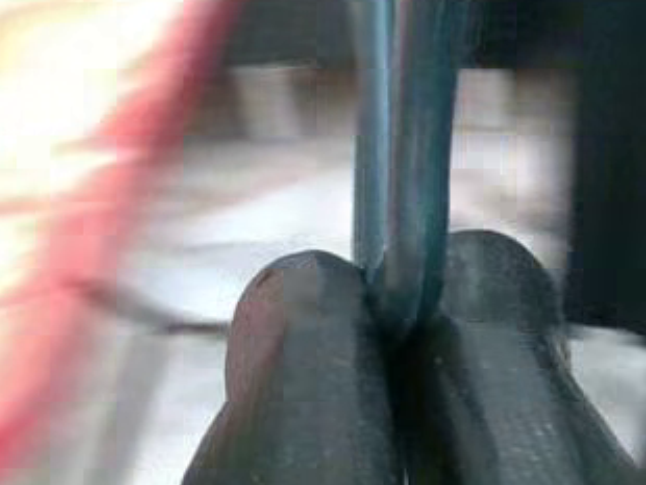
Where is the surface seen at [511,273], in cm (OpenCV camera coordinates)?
(1.9, 0.3, 8.4)

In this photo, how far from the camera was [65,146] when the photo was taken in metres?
0.287

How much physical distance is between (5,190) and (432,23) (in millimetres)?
222

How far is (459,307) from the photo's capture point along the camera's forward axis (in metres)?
0.080

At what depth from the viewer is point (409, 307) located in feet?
0.267

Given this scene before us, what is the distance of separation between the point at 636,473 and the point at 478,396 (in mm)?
14

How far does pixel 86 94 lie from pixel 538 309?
10.77 inches

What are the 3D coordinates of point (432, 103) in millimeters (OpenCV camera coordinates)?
(10, -13, 76)

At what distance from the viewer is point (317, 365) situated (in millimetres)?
72

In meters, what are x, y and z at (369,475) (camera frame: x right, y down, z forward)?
(0.004, 0.019, 0.067)

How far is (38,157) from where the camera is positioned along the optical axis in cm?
28.2

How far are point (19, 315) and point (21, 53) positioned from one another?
19.0 centimetres

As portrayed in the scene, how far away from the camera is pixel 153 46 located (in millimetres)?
357

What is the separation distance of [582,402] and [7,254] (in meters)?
0.199

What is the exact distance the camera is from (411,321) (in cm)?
8.2

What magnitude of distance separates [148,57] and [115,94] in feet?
0.112

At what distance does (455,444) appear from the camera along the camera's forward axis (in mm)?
69

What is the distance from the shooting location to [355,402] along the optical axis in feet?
0.226
